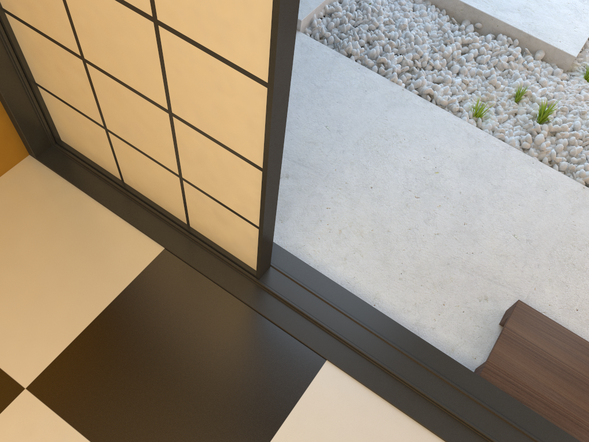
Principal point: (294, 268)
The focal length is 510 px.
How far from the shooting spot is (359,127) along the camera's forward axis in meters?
2.26

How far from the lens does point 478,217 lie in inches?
82.0

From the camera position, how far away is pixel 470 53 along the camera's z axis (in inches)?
101

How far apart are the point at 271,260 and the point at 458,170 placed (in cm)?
99

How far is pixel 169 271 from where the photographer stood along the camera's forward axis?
66.4 inches

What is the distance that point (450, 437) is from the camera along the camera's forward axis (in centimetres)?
151

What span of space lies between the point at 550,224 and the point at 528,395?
0.81m

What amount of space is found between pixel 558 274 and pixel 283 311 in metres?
1.13

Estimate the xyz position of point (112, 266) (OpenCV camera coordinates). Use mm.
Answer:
(-600, -8, 1675)

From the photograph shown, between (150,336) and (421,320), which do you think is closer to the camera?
(150,336)

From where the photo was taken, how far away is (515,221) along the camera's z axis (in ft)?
6.85

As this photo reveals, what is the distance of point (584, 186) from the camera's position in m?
2.22

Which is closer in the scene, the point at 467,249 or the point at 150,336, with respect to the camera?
the point at 150,336

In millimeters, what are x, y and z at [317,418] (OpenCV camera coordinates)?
(69, 443, 1505)

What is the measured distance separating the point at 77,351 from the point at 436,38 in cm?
230

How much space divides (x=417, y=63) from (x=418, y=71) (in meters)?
0.05

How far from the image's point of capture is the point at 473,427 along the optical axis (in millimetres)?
1516

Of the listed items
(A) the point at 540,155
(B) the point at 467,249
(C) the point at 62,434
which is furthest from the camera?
(A) the point at 540,155

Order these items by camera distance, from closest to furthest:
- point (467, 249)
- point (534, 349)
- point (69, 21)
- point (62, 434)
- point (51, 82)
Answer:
1. point (69, 21)
2. point (62, 434)
3. point (51, 82)
4. point (534, 349)
5. point (467, 249)

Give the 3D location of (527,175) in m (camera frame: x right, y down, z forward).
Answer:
(1.01, -0.41, 2.21)

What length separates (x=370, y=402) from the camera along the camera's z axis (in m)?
1.54

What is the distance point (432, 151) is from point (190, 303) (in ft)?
4.19

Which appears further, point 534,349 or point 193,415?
point 534,349
